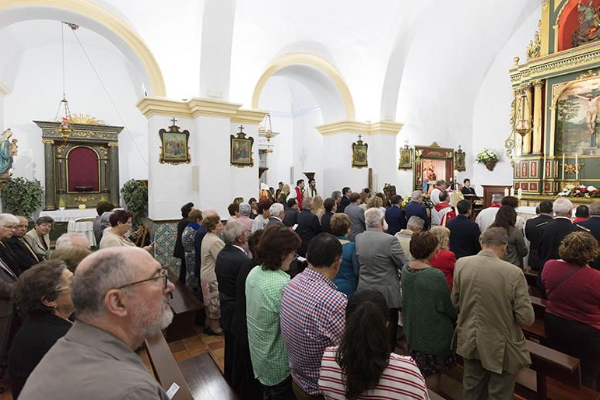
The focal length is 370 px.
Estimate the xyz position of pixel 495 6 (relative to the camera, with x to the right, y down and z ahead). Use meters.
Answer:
(6.81, -6.73, 12.21)

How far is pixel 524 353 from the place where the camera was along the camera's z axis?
8.22ft

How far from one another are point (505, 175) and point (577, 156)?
10.4ft

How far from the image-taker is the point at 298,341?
86.6 inches

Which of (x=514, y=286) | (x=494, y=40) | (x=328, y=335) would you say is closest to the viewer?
(x=328, y=335)

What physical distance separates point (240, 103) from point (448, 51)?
8.63 m

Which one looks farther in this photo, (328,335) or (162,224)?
(162,224)

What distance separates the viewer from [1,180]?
10.7 meters

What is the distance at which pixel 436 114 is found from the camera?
1378 centimetres

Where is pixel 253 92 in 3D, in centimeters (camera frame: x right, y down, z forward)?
(-114, -268, 927)

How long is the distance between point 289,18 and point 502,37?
8778 mm

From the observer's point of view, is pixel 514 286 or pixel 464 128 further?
pixel 464 128

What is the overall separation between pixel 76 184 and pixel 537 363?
46.2 feet

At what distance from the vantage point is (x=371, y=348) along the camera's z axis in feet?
5.04

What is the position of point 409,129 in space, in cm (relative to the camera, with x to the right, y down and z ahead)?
(404, -258, 1317)

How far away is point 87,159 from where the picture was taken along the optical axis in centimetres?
1329

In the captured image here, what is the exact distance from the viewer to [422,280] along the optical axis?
9.49ft

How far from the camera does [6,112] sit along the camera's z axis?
1212cm

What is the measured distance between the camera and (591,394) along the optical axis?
9.09 ft

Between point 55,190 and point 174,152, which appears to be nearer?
point 174,152

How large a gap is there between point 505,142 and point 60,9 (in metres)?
14.0

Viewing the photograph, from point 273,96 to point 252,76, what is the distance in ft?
28.4

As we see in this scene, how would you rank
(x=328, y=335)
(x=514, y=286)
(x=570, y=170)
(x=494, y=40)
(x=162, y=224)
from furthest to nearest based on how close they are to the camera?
(x=494, y=40)
(x=570, y=170)
(x=162, y=224)
(x=514, y=286)
(x=328, y=335)
